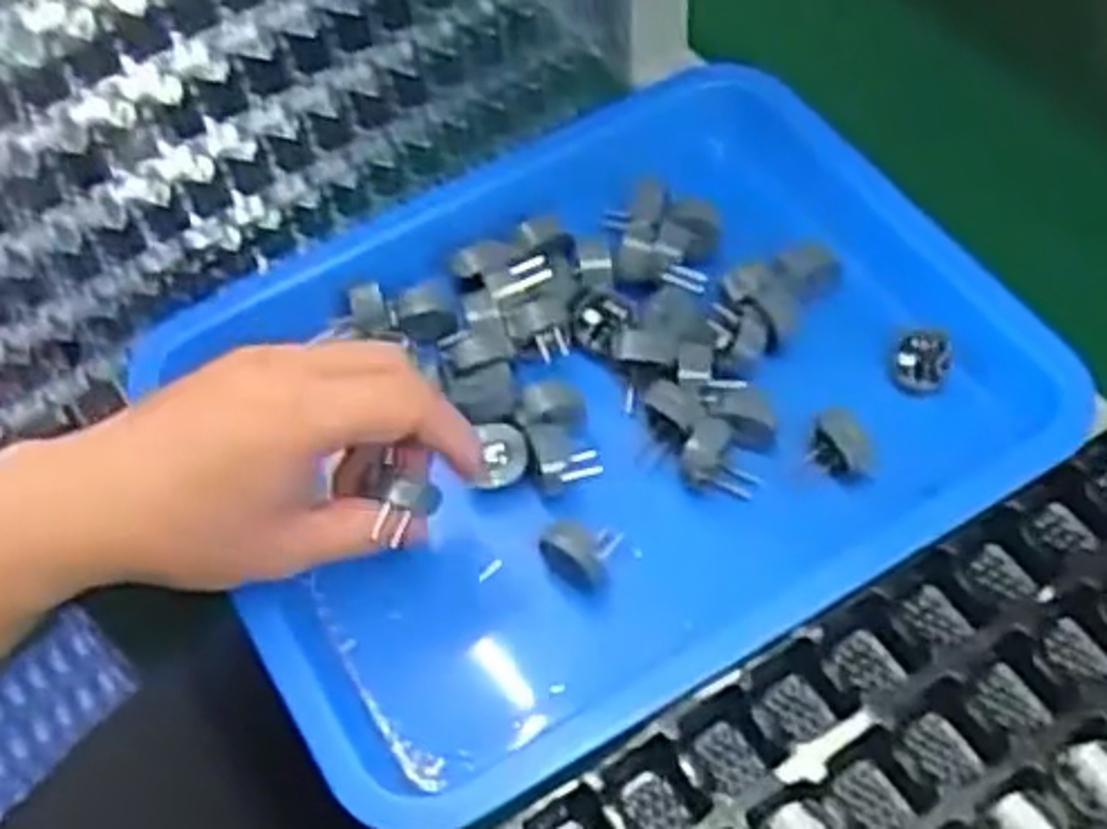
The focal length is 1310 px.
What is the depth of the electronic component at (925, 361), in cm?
55.4
